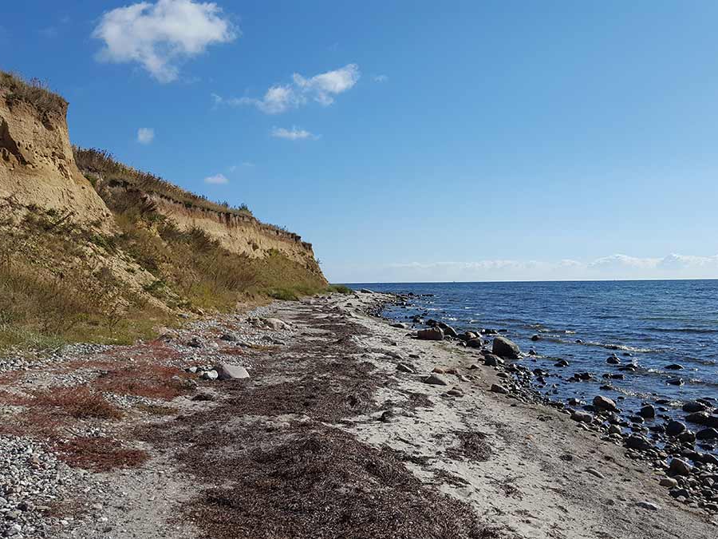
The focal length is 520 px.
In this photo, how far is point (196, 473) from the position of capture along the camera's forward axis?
23.2 ft

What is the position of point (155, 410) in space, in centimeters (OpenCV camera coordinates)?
(-367, 255, 974)

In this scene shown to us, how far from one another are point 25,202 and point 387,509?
62.6ft

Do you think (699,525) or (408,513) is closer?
(408,513)

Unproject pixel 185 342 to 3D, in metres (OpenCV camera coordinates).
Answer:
(-5.27, 2.25, 16.36)

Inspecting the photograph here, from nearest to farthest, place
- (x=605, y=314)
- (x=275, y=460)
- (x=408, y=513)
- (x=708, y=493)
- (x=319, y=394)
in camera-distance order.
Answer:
(x=408, y=513)
(x=275, y=460)
(x=708, y=493)
(x=319, y=394)
(x=605, y=314)

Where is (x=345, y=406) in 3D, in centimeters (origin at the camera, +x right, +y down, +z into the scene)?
(-27, 296, 1129)

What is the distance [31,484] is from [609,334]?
32.0 m

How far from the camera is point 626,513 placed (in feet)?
25.4

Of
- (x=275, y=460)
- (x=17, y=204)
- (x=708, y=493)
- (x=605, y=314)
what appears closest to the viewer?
(x=275, y=460)

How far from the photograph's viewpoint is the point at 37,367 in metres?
11.5

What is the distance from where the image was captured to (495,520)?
661 cm

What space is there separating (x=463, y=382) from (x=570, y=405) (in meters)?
3.34

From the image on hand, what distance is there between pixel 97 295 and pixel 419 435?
1231cm

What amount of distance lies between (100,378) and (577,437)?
35.0 feet

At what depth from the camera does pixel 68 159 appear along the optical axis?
23124mm

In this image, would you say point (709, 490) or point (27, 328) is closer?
point (709, 490)

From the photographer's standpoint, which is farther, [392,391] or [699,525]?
[392,391]

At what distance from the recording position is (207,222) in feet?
136

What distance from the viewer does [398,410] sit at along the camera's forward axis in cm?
1145

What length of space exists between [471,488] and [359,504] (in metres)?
2.19

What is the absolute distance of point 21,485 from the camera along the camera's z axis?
20.0ft

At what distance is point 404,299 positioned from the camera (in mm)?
72775
